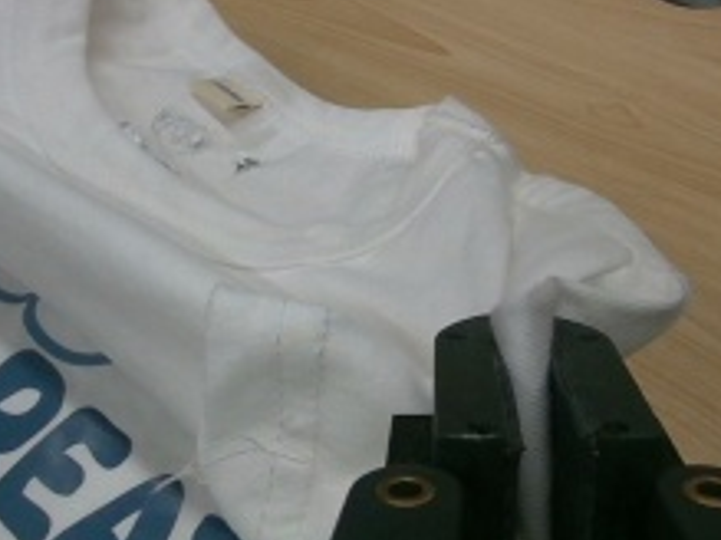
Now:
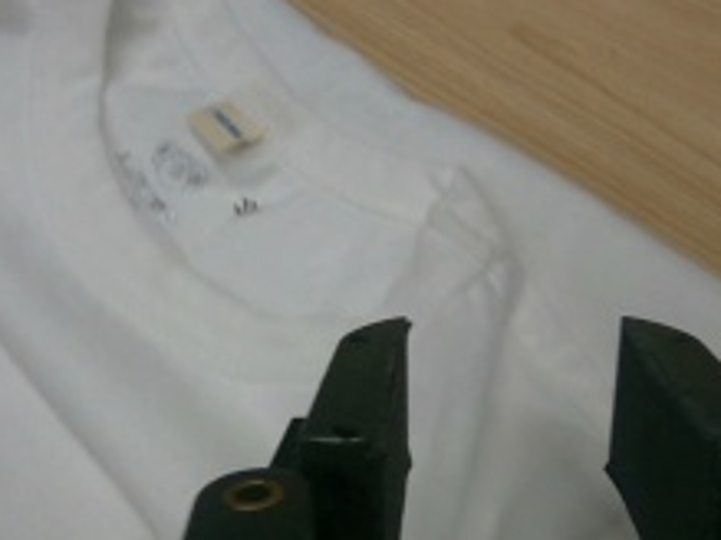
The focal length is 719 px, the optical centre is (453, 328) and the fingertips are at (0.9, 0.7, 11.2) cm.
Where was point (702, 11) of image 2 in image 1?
[600, 140]
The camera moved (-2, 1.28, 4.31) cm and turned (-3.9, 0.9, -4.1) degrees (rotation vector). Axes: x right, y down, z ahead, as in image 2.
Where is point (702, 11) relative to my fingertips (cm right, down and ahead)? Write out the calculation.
Match in image 1: (600, 140)
Lens distortion: small
Corrected for the turn = (600, 140) rotated by (3.9, -0.9, 4.1) degrees = (606, 98)
Disparity in x = 606 - 702 = -96 px
Pixels from centre = 606 - 453 = 153 px
Depth = (focal length * move right - pixels from centre * move ahead) / disparity = (719 * (-2) - 153 * 4.31) / (-96) = (-1438 - 659.43) / (-96) = -2097.43 / (-96) = 21.8 cm
Right of the camera = (x - centre x) * depth / focal length = (702 - 453) * 21.8 / 719 = 7.5 cm
Down from the camera = (y - centre y) * depth / focal length = (11 - 328) * 21.8 / 719 = -9.6 cm
From the fingertips = (right, down, depth) - fingertips = (7.5, -9.6, 21.8) - (0.9, 0.7, 11.2) = (6.6, -10.3, 10.6) cm
Between the fingers? no
